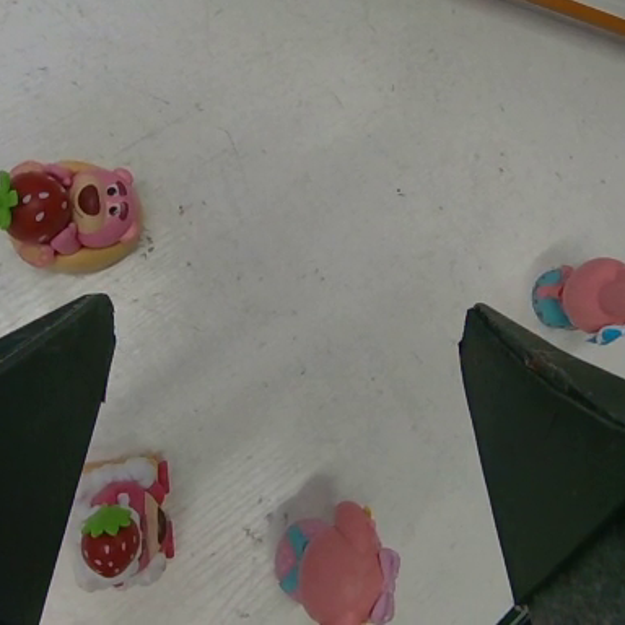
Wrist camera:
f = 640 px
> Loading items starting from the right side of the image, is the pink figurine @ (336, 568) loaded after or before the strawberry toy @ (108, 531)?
before
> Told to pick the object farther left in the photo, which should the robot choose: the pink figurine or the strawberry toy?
the strawberry toy
